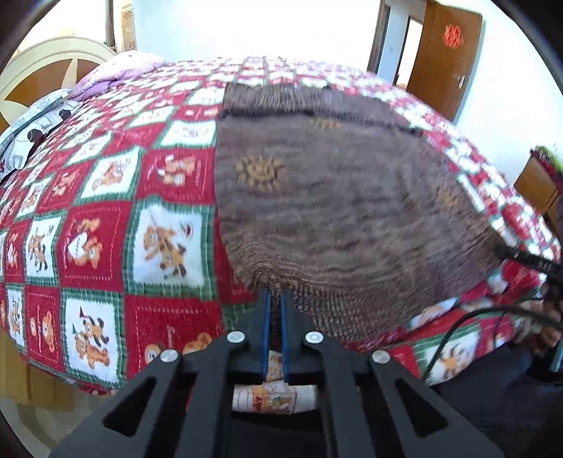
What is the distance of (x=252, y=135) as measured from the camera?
0.819 ft

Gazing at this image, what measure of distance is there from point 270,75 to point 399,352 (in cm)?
73.2

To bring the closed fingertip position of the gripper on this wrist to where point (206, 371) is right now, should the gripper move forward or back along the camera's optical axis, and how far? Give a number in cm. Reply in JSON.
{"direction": "back", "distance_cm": 7.4}

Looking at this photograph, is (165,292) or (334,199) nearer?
(165,292)

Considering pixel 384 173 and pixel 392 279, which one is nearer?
pixel 392 279

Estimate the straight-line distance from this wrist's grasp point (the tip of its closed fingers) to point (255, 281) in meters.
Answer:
0.024

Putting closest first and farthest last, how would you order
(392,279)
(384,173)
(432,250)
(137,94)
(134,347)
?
1. (134,347)
2. (392,279)
3. (432,250)
4. (384,173)
5. (137,94)

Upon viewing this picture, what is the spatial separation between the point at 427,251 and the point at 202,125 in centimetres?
33.4

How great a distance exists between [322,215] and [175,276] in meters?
0.138

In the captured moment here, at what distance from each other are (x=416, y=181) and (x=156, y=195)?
312mm

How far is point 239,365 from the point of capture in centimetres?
6.5

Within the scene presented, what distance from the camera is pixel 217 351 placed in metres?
0.067

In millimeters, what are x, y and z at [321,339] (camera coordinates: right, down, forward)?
(17, 37, 73)

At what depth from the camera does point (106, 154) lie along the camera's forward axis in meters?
0.210

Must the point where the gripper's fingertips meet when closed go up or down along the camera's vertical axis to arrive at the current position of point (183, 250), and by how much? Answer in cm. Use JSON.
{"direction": "up", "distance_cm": 2.6}

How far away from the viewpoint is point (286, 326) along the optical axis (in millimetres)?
84

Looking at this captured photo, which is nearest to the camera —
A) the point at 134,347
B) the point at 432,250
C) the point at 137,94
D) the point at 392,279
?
the point at 134,347

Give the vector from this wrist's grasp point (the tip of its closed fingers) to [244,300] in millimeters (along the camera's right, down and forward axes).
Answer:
(-22, 10, 22)

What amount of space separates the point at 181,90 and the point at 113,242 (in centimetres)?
48.1

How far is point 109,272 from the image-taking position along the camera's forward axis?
0.467 ft

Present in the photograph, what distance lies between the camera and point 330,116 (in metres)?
0.301

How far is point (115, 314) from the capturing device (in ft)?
0.434

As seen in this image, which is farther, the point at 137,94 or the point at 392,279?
the point at 137,94

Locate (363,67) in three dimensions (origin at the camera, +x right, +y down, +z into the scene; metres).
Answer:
(1.002, -1.960, 1.701)

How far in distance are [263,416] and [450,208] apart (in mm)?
325

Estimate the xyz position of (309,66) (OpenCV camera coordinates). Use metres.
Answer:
(0.163, -0.816, 0.759)

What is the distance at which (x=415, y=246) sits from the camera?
18.7 centimetres
